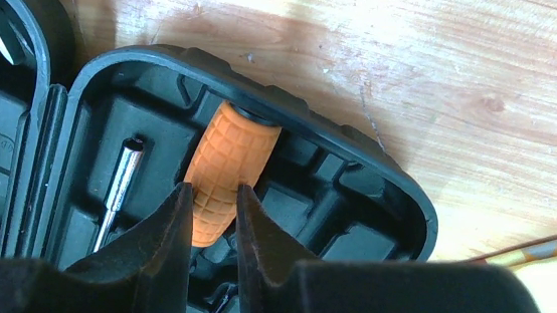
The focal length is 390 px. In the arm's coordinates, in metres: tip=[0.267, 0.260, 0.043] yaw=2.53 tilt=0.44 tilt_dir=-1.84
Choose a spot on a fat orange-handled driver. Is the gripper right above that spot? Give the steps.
Fat orange-handled driver: at (236, 145)
Going straight down, the gripper lands at: (215, 194)
Error right in the image ~ 0.008 m
Error up in the image ~ 0.020 m
Image right, in the arm's axes = (cos(yaw), sin(yaw)) = (cos(2.53), sin(2.53)) = (-0.819, 0.574)
Image up, in the arm's axes = (-sin(yaw), cos(yaw)) = (-0.574, -0.819)
Move = error right * image right + error up * image up = 0.008 * (-0.819, 0.574) + 0.020 * (-0.574, -0.819) = (-0.018, -0.012) m
Goal = tip + move = (0.267, 0.260) + (-0.018, -0.012) = (0.249, 0.248) m
Distance to move = sqrt((-0.018)**2 + (-0.012)**2) = 0.022 m
Lined up (within 0.02 m)? 0.022 >= 0.02, so no
